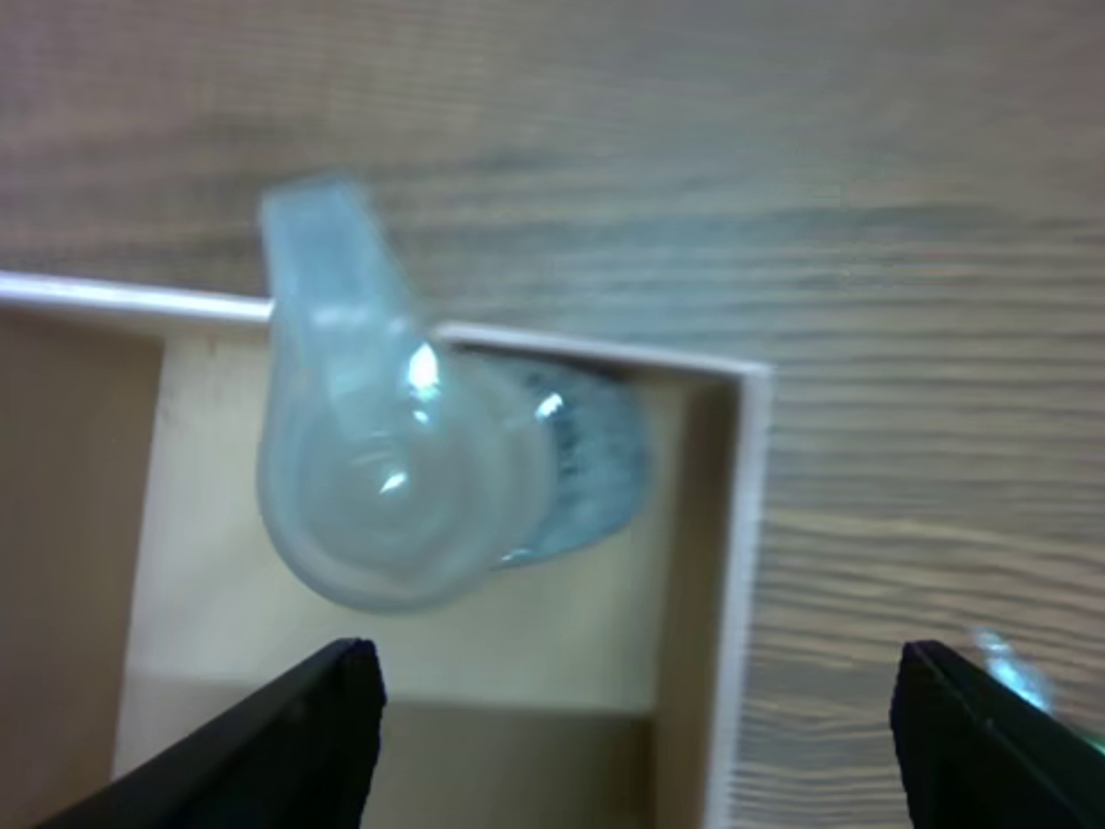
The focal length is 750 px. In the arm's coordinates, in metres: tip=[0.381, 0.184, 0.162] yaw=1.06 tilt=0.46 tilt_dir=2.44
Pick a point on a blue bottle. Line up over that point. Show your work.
Blue bottle: pixel (390, 470)
Where the gripper would land: (579, 522)
Error right in the image ≈ -0.030 m
Error up in the image ≈ 0.028 m
Image right, in the arm's axes = (cos(yaw), sin(yaw)) = (cos(1.06), sin(1.06)) = (0.489, 0.872)
Image up, in the arm's axes = (-sin(yaw), cos(yaw)) = (-0.872, 0.489)
Move = error right · image right + error up · image up = -0.030 · (0.489, 0.872) + 0.028 · (-0.872, 0.489) = (-0.039, -0.012) m
Target = tip + move = (0.381, 0.184) + (-0.039, -0.012) = (0.342, 0.172) m
Length of the move = √((-0.039)² + (-0.012)²) = 0.041 m
Lined up to begin with (within 0.02 m)? 0.041 ≥ 0.02, so no
